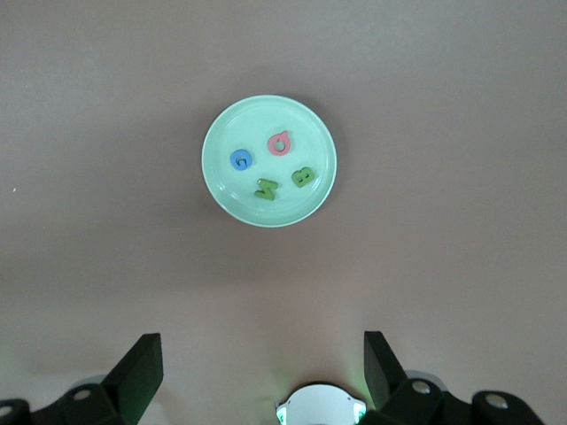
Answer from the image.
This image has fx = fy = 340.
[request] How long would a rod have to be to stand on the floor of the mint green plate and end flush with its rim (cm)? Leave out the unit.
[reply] 2.2
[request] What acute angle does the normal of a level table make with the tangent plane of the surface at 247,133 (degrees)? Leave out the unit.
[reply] 89
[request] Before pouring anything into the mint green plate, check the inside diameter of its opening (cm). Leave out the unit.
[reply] 18.8
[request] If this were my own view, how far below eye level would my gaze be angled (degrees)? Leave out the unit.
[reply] 67
